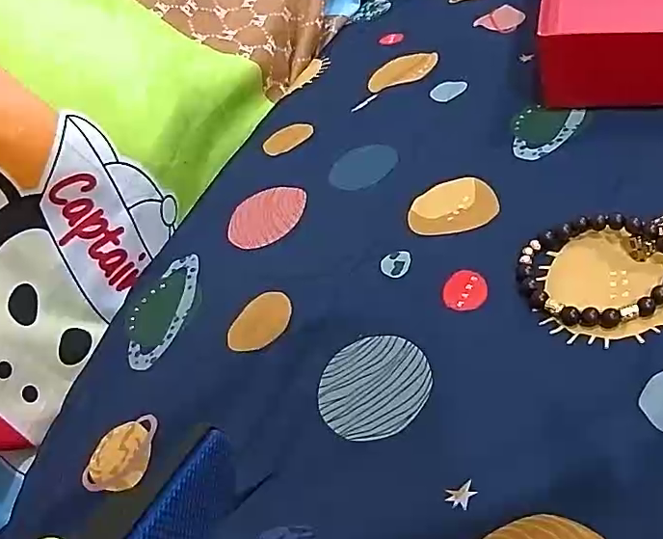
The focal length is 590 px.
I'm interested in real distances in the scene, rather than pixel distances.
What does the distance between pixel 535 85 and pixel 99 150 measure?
0.264 metres

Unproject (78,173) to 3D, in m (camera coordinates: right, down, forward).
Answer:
(-0.143, -0.051, 0.307)

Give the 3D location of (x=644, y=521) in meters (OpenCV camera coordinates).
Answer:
(0.094, 0.082, 0.156)

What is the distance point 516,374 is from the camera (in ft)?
0.703

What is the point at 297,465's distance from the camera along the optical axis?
221 mm

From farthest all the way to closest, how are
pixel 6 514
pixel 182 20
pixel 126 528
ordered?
pixel 182 20 → pixel 6 514 → pixel 126 528

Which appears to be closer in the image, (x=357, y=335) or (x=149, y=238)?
(x=357, y=335)

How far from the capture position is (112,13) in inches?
14.45

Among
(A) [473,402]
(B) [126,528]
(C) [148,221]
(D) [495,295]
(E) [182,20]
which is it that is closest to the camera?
(B) [126,528]

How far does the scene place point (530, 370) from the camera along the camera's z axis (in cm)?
21.3

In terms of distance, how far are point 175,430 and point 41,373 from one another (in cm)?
10.1

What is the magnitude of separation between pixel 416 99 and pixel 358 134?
0.152 ft

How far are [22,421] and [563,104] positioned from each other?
34.6 centimetres

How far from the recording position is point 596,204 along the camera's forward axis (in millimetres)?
256

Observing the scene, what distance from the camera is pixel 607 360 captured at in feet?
0.663

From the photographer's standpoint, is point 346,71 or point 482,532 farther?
point 346,71

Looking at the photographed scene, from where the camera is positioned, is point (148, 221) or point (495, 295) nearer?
point (495, 295)

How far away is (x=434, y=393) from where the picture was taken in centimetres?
22.2

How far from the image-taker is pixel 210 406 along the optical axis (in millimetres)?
254

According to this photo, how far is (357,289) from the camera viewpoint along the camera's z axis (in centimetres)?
27.2

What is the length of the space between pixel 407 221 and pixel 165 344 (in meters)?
0.137

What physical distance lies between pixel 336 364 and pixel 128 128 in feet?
0.633

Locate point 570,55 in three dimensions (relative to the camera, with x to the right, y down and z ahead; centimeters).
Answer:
(12.4, -11.6, 28.4)
